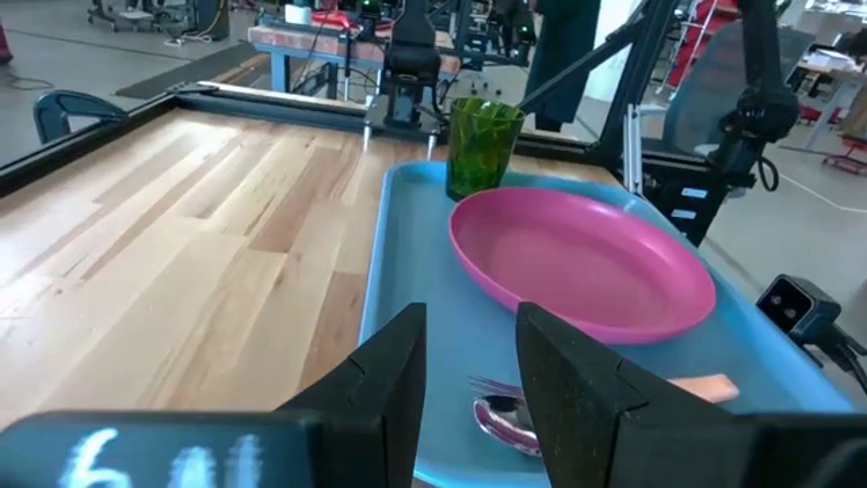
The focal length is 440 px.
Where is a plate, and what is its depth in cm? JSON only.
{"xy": [583, 260], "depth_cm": 45.8}
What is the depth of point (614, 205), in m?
0.613
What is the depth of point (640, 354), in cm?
35.2
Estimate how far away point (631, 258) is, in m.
0.474
